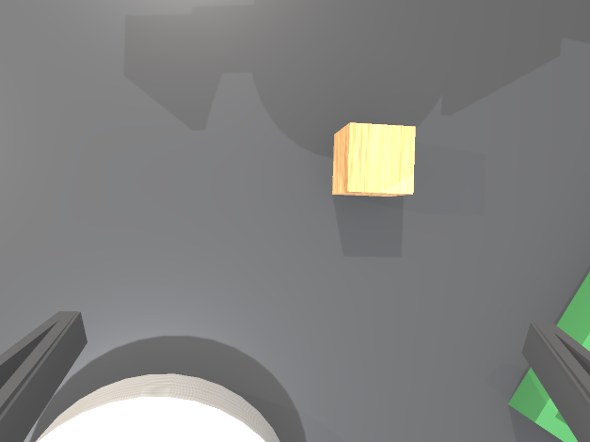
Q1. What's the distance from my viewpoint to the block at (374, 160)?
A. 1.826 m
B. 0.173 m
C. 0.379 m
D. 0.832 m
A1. B

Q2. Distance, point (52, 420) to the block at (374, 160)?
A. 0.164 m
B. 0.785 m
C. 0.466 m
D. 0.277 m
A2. A

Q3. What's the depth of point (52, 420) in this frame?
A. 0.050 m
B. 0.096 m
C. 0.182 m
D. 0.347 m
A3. C

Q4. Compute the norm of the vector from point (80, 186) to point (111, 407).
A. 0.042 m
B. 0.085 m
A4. B

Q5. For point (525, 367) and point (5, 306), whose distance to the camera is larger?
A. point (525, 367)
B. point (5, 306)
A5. A

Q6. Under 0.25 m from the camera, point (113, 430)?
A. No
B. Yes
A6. B

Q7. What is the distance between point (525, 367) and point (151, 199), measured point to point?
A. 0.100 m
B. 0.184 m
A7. B

